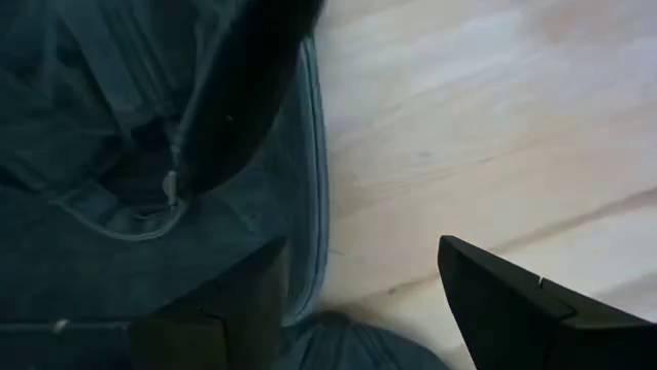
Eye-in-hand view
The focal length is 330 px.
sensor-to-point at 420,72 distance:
0.176 m.
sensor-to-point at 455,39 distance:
0.175 m.
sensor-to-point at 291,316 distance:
0.174 m.
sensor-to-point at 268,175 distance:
0.175 m.
